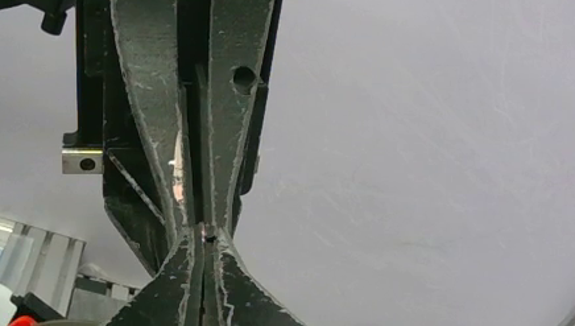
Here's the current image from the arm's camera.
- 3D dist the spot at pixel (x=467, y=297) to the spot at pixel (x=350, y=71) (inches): 16
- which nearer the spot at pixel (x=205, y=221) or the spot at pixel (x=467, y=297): spot at pixel (x=205, y=221)
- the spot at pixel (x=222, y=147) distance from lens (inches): 7
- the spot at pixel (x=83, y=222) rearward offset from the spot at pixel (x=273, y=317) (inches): 24
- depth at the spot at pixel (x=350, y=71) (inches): 26
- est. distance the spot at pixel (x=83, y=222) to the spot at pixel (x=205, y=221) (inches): 23
